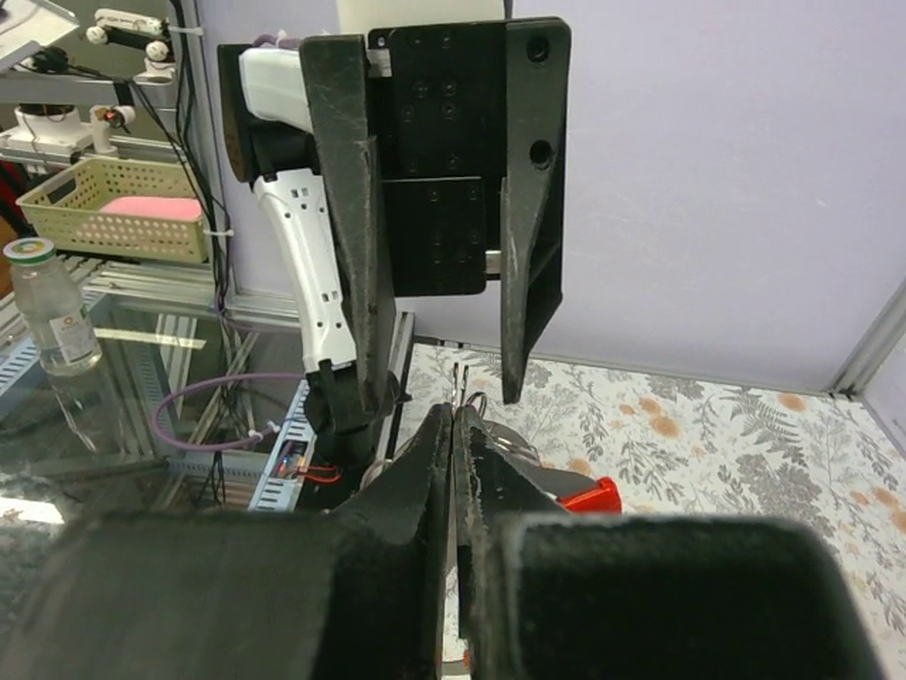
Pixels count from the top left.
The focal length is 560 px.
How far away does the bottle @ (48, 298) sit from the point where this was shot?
around 24.6 in
